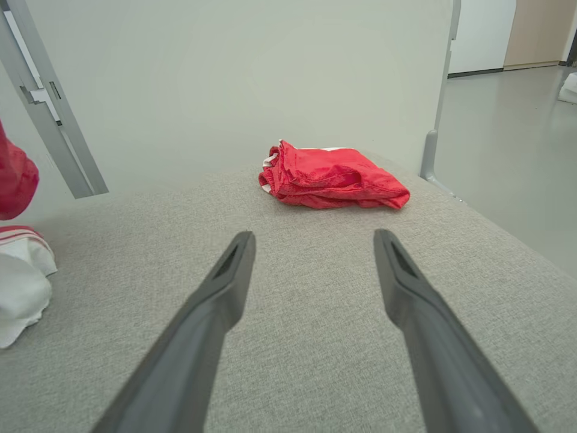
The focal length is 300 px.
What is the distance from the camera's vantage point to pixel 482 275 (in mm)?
251

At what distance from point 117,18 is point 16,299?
1.930ft

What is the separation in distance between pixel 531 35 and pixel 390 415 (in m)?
4.159

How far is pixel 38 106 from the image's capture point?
2.014 ft

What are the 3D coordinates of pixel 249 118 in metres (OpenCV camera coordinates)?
(-0.099, -0.245, 0.751)

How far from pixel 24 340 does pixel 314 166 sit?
11.65 inches

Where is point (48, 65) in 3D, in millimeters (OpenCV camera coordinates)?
(-473, -298, 587)

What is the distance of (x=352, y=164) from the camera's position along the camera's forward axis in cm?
33.4

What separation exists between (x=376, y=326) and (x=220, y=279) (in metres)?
0.170

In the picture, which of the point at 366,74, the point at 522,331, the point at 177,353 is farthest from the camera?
the point at 366,74

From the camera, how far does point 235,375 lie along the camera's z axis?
0.643 ft

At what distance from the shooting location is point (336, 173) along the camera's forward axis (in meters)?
0.329

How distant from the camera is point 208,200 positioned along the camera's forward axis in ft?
1.266

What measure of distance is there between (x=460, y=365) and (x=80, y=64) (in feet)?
2.565

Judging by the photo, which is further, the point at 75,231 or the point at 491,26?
the point at 491,26

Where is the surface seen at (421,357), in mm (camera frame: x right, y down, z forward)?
(30, 32, 66)

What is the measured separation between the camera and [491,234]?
30.2 centimetres

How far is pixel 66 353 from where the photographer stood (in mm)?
215

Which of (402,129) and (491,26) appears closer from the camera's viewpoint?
(402,129)

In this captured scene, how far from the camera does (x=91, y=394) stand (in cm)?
19.2

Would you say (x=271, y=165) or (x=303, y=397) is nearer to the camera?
(x=303, y=397)

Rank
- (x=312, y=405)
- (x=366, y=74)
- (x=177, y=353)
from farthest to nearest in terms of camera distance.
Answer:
(x=366, y=74)
(x=312, y=405)
(x=177, y=353)

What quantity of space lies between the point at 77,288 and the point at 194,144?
0.534m
